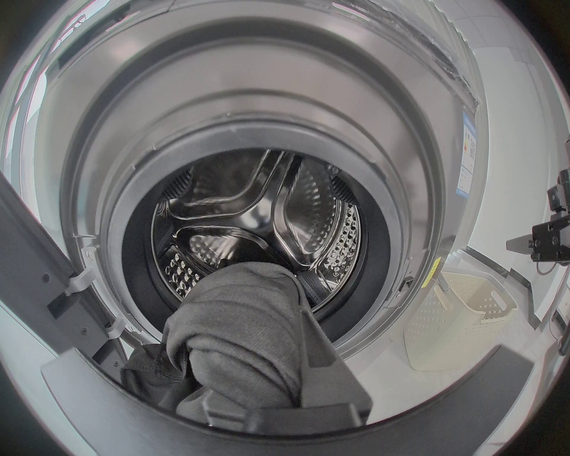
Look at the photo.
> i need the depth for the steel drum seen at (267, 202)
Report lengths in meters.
It's roughly 0.384 meters from the lens.
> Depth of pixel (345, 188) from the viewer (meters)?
Around 0.164 meters.
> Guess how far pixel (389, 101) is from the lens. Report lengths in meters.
Around 0.083 meters.
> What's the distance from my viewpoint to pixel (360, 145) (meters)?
It's 0.098 meters away.
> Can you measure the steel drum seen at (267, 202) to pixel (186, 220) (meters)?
Just about 0.224 meters.
